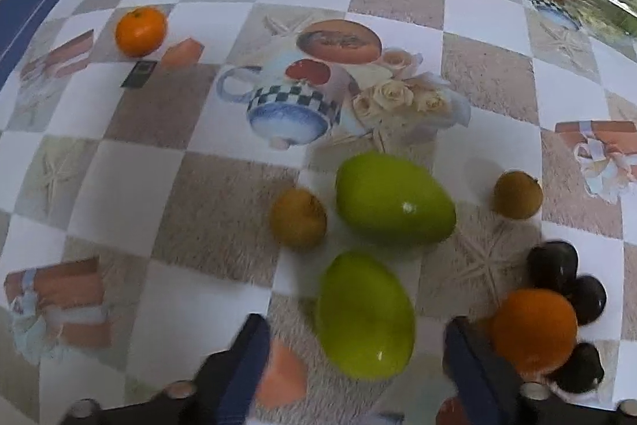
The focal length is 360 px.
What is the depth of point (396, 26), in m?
0.21
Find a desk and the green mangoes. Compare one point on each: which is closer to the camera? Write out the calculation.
Desk: at (186, 189), depth ≈ 17.1 cm
Green mangoes: at (365, 316), depth ≈ 12.8 cm
Depths: 12.8 < 17.1
Closer: green mangoes
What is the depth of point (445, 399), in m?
0.15
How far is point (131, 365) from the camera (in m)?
0.14
